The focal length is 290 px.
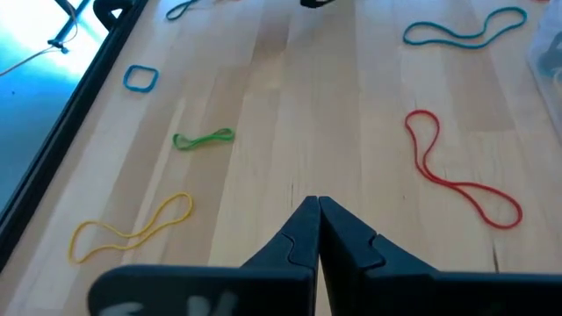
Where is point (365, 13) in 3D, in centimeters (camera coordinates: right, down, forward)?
(11.3, -20.3, 38.8)

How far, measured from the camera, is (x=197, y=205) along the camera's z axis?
0.966 ft

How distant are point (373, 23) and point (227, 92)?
0.214 meters

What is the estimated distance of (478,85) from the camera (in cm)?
29.4

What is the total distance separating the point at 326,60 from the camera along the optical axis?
36.0 centimetres

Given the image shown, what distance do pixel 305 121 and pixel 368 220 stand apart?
12.9 centimetres

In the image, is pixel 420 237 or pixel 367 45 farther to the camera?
pixel 367 45

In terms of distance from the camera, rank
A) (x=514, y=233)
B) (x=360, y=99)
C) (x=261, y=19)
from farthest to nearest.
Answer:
1. (x=261, y=19)
2. (x=360, y=99)
3. (x=514, y=233)

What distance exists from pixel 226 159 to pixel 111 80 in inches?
10.56

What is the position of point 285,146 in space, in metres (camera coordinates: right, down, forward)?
(0.003, -0.016, 0.308)

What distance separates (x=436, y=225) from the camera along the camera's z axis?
0.775 feet

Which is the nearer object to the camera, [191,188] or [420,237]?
[420,237]

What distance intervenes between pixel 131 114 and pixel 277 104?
0.208m

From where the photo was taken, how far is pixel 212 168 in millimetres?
313

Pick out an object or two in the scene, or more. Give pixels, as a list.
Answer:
- red band [456, 186]
- green band [204, 138]

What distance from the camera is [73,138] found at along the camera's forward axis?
38.6 centimetres

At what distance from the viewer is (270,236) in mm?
262

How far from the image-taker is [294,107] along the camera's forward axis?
0.332 m
